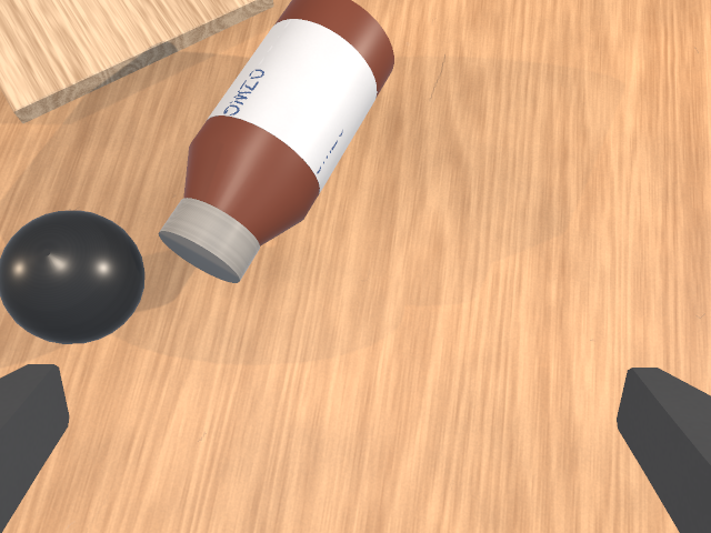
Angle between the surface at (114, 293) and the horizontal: 63 deg
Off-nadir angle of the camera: 21 deg
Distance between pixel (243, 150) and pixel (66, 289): 2.6 inches
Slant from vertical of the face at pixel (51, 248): 83 deg
